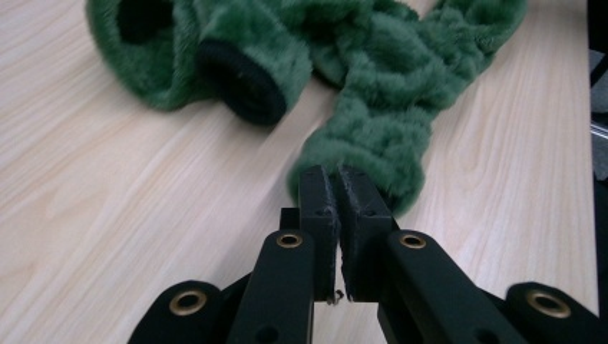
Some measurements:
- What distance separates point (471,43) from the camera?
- approximately 192 mm
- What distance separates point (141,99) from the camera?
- approximately 189 mm
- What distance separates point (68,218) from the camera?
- approximately 148 mm
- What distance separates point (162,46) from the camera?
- approximately 182 mm
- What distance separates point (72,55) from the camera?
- approximately 206 mm
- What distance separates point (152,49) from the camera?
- approximately 179 mm
